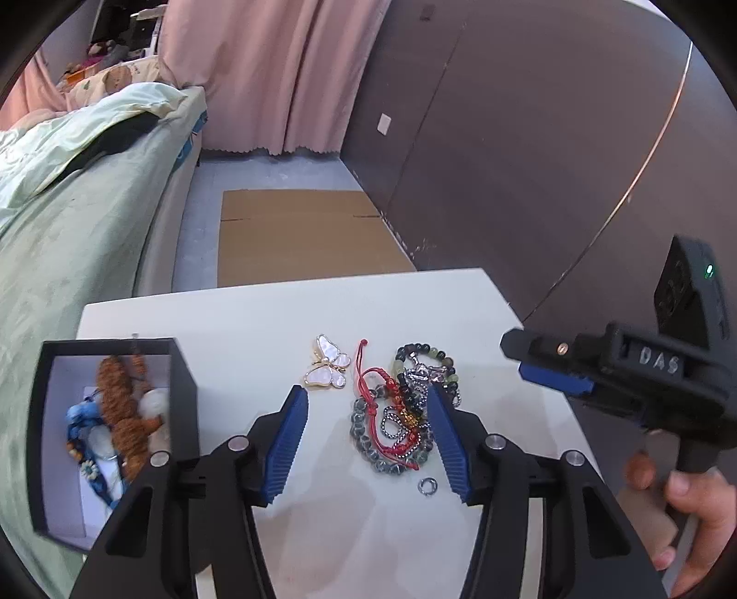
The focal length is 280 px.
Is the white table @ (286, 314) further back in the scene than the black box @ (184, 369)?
yes
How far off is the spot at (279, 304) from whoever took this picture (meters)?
about 0.229 m
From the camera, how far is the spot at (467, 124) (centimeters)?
about 69.5 cm
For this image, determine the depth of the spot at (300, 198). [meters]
about 1.159 m
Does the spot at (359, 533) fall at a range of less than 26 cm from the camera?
yes
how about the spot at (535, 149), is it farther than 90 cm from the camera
no
